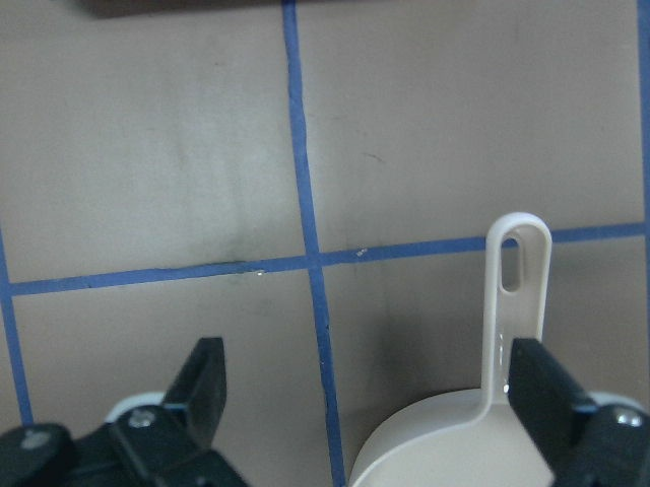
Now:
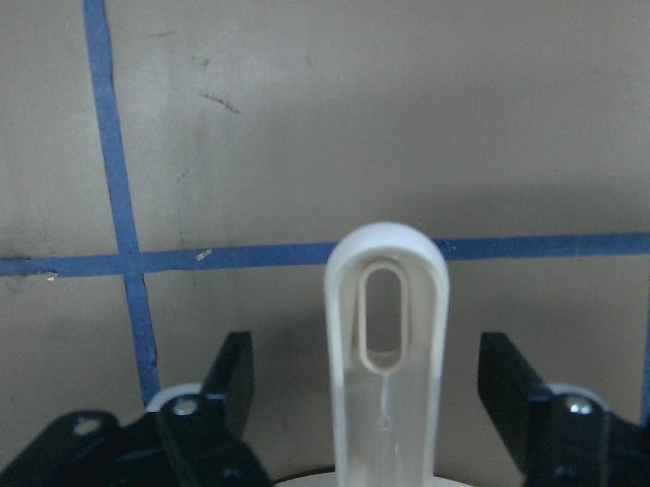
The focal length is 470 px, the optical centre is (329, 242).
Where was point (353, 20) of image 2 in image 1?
[455, 107]
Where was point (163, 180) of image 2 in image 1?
[336, 206]
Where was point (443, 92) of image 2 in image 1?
[511, 147]
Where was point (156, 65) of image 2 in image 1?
[334, 136]
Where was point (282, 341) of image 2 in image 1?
[414, 307]
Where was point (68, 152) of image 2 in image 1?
[275, 191]
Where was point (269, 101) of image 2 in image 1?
[404, 156]
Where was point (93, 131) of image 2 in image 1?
[292, 177]
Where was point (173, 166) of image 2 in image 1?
[343, 198]
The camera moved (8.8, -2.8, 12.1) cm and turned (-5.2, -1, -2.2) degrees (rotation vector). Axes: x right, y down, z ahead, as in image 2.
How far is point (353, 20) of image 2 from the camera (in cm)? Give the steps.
In image 1: (455, 107)
Lens distortion: small
With the camera's turn undone = (455, 107) rotated by (5.2, 1, 2.2) degrees = (474, 64)
Shift in x = 474 - 353 = 121 px
Pixels from centre = 474 - 329 = 145 px
Depth = (focal length * move right - pixels from centre * move ahead) / shift = (470 * 8.8 - 145 * 12.1) / 121 = (4136 - 1754.5) / 121 = 2381.5 / 121 = 19.7 cm
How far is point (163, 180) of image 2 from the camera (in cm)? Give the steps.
In image 1: (336, 206)
Lens distortion: small
With the camera's turn undone = (336, 206) rotated by (5.2, 1, 2.2) degrees = (347, 163)
Shift in x = 347 - 163 = 184 px
Pixels from centre = 347 - 329 = 18 px
Depth = (focal length * move right - pixels from centre * move ahead) / shift = (470 * 8.8 - 18 * 12.1) / 184 = (4136 - 217.8) / 184 = 3918.2 / 184 = 21.3 cm
